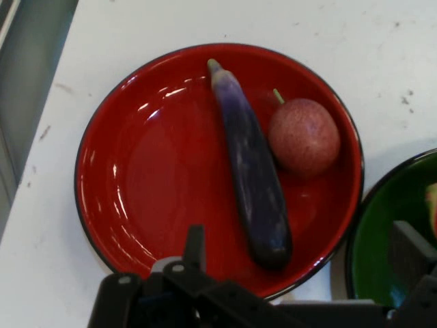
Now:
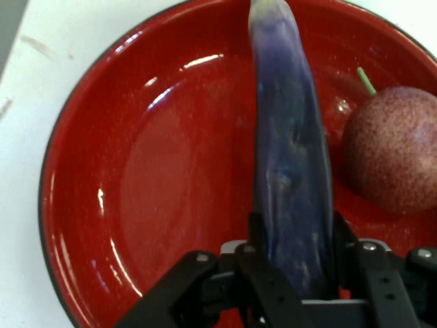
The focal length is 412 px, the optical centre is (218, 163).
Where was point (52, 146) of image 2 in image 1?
[82, 150]
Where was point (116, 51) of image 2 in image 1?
[121, 88]
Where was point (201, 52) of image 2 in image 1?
[177, 85]
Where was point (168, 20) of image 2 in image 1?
[153, 66]
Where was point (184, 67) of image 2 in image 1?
[166, 95]
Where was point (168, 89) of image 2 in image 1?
[157, 110]
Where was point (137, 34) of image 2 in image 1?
[134, 77]
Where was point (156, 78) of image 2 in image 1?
[148, 103]
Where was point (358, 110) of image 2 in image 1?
[273, 114]
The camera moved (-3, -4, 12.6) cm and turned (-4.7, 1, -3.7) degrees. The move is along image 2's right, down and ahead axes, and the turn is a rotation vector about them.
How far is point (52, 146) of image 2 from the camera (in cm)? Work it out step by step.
In image 1: (82, 150)
Lens distortion: small
Corrected for the turn = (82, 150) rotated by (4.7, -1, 3.7) degrees = (75, 107)
Parallax in y = 107 - 146 = -39 px
Pixels from centre = 107 - 163 = -56 px
Depth = (focal length × move down - pixels from centre × move ahead) / parallax = (412 × (-4) - (-56) × 12.6) / (-39) = (-1648 - (-705.6)) / (-39) = -942.4 / (-39) = 24.2 cm
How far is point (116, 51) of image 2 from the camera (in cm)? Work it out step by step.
In image 1: (121, 88)
Lens distortion: small
Corrected for the turn = (121, 88) rotated by (4.7, -1, 3.7) degrees = (118, 46)
Parallax in y = 46 - 51 = -5 px, too small to triangulate
Estimated depth ≈ 24.8 cm
